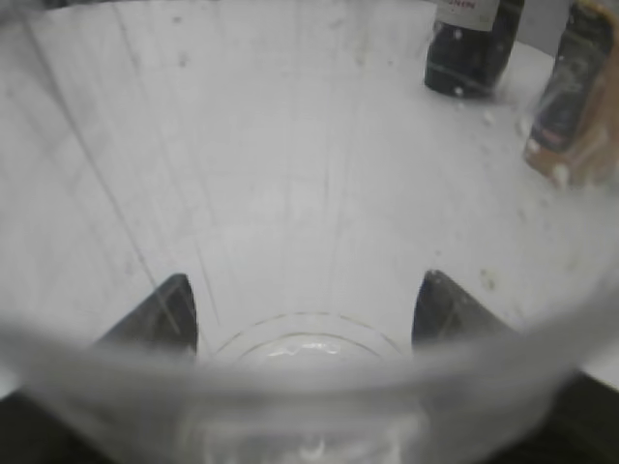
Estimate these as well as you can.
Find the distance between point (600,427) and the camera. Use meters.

Roughly 0.061 m

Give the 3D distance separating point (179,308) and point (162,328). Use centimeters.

Roughly 0.9 cm

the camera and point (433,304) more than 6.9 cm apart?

Yep

